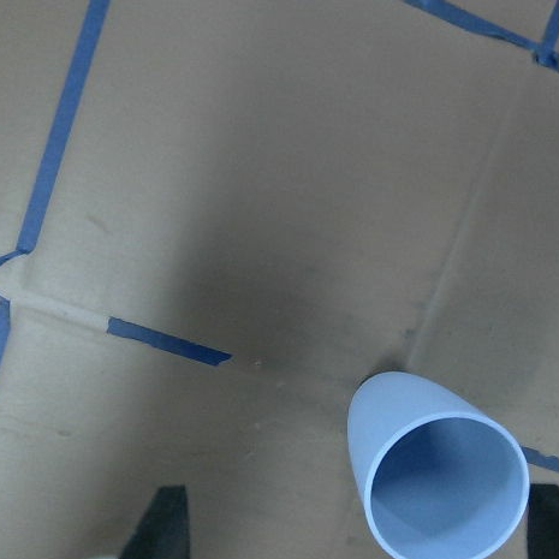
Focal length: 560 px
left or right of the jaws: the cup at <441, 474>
right
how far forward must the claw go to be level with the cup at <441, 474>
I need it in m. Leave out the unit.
0.161
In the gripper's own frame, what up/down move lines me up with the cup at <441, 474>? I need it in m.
down: 0.068
